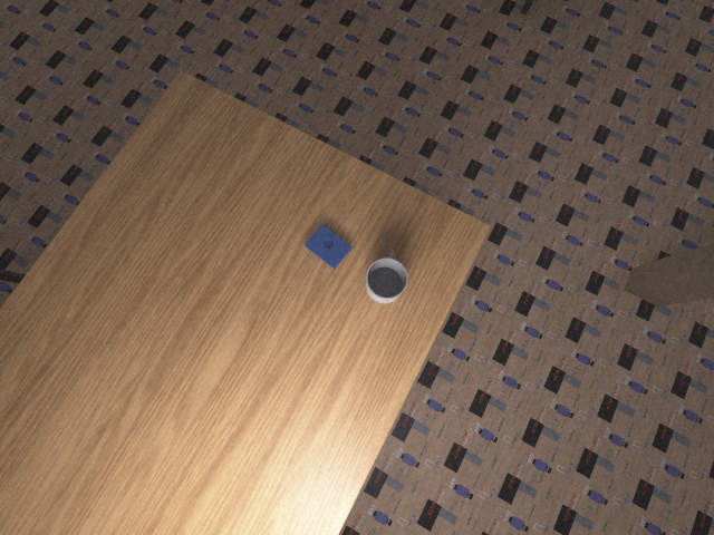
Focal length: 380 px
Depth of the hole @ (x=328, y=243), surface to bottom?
0.6 cm
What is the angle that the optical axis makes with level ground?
77°
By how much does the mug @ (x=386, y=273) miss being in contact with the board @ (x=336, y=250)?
7.3 cm
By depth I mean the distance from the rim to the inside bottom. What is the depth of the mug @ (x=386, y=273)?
7.7 cm
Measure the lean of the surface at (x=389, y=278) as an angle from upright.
90°
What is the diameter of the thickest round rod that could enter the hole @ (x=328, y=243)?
2.5 cm
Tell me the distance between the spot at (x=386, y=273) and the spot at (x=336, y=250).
13.6 cm
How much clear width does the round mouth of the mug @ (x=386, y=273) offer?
8.8 cm
